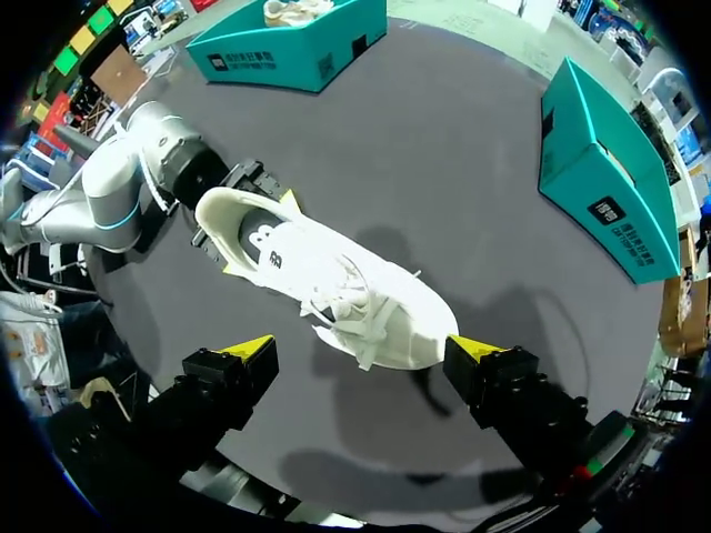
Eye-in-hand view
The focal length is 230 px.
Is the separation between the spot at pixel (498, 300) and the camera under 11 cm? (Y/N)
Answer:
N
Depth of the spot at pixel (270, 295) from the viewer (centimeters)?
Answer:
around 27.6 cm
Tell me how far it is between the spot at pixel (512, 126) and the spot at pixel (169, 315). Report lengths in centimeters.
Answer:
around 66.4 cm
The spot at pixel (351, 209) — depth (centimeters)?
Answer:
around 29.1 cm
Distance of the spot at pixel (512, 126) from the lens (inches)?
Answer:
around 12.0 in
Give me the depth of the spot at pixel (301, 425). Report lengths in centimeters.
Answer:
around 24.0 cm
